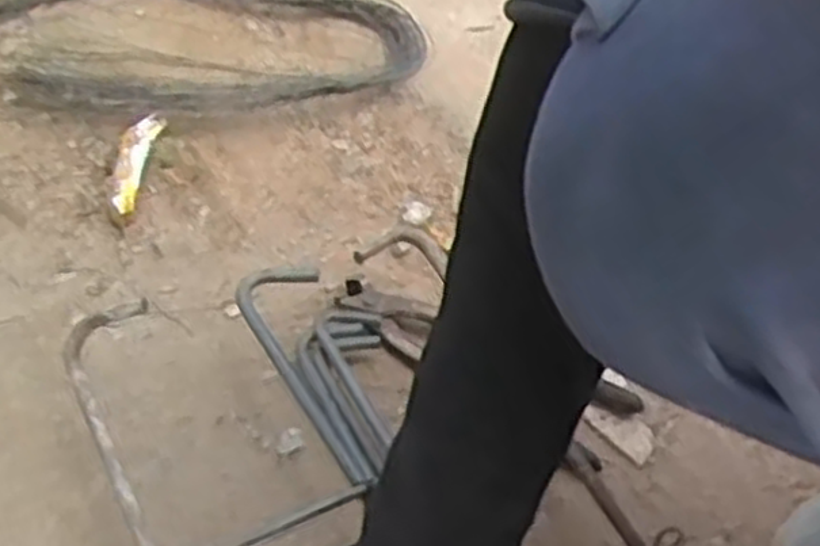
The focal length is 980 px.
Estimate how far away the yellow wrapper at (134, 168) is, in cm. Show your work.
Opposite edges: (155, 113), (115, 219)
Real size ~ 8.6 cm
Apparent size = sqrt((155 - 115)**2 + (219 - 113)**2) = 113 px
Depth = focal length * real size / apparent size = 980 * 8.6 / 113 = 74.6 cm
